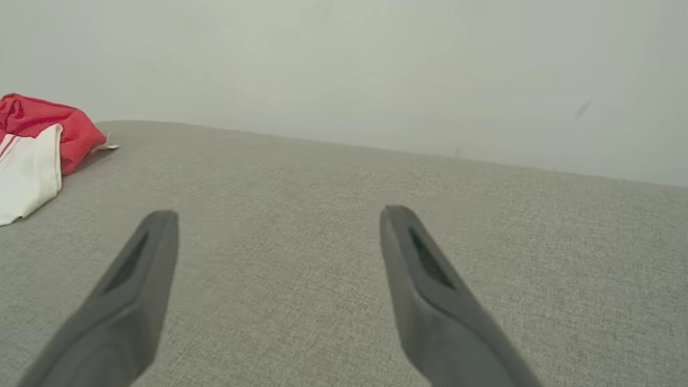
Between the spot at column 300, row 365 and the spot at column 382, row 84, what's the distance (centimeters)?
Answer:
42.8 cm
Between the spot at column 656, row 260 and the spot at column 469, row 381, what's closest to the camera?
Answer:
the spot at column 469, row 381
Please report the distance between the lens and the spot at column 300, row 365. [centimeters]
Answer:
23.8 cm
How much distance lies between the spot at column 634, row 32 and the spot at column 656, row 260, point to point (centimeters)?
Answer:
27.9 cm
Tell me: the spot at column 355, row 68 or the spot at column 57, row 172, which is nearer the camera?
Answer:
the spot at column 57, row 172
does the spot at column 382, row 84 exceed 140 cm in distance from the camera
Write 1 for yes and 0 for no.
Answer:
0
